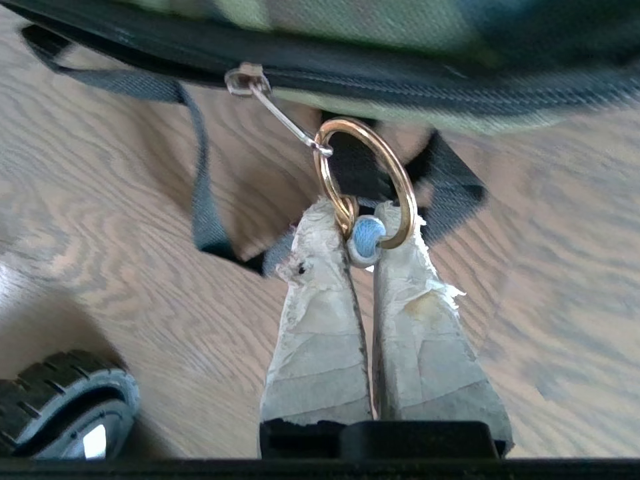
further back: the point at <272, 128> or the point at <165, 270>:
The point at <165, 270>.
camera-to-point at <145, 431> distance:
0.47 m.
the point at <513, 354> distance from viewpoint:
0.26 m.
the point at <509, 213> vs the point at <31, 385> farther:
The point at <31, 385>.
